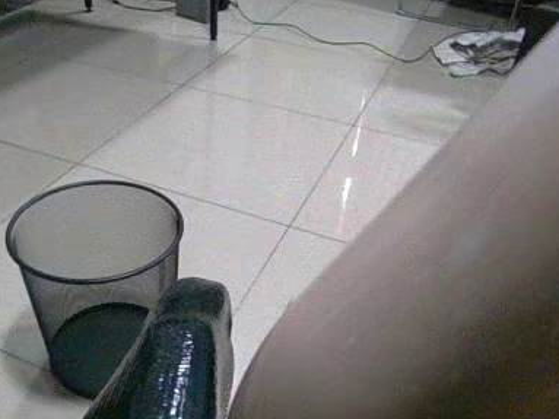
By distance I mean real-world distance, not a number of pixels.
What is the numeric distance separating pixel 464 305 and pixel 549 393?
12 mm

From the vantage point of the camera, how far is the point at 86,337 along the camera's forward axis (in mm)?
736

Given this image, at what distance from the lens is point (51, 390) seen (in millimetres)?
813

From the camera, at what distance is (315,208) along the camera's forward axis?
1245 millimetres

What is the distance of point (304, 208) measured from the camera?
1.242 metres

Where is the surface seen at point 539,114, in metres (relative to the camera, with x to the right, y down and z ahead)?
(0.025, -0.009, 0.060)

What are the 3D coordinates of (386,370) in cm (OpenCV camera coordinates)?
(1.1, 1.7, 6.3)

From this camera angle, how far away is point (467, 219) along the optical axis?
0.061 metres

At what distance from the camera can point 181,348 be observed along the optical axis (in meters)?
0.076

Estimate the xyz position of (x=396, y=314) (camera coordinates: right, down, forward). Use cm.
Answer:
(1.2, 1.1, 6.3)

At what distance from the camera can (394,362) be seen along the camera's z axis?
0.062 metres

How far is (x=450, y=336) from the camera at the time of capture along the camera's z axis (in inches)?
2.36

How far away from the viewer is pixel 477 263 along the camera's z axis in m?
0.059
